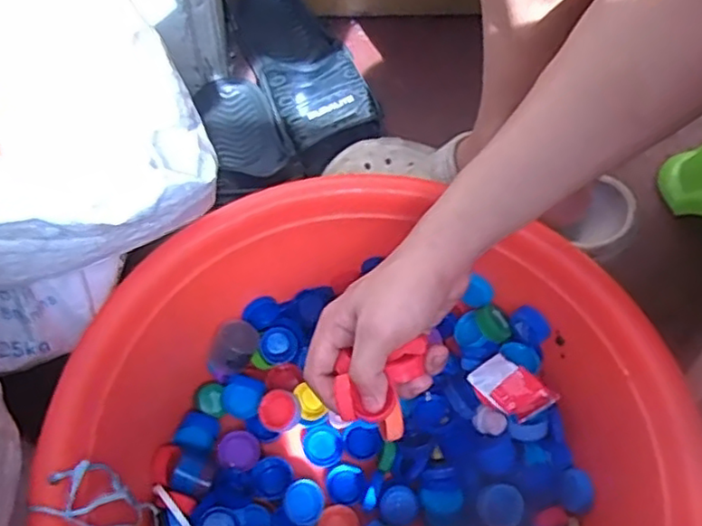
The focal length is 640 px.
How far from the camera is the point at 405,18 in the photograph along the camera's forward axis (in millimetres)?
727

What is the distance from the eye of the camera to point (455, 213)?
0.382 metres

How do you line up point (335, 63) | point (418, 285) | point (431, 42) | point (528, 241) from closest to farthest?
1. point (418, 285)
2. point (528, 241)
3. point (335, 63)
4. point (431, 42)

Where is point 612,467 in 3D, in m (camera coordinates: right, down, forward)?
(0.174, 0.136, 0.433)

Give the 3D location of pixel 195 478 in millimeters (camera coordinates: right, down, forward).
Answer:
(-113, 158, 462)

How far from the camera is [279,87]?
60.5cm

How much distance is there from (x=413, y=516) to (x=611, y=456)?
145mm

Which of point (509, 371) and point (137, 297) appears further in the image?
point (509, 371)

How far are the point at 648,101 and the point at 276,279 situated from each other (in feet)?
0.937

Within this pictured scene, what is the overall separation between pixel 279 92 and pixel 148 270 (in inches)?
10.44

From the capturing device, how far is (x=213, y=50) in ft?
2.034

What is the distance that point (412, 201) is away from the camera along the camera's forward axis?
1.532ft

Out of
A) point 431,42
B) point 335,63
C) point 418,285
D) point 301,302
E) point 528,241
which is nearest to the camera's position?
point 418,285

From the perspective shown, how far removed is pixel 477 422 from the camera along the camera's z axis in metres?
0.484

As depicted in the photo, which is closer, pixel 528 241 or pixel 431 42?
pixel 528 241

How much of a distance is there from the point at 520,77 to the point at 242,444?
0.336m

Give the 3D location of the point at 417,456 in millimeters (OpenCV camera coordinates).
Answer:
(48, 140, 463)

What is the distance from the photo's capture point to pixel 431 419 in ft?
1.552

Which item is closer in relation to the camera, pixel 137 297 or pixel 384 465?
pixel 137 297

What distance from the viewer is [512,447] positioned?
1.557 feet

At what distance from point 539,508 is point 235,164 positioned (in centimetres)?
39.0

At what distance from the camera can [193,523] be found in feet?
1.452

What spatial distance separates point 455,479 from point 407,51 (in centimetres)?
45.3
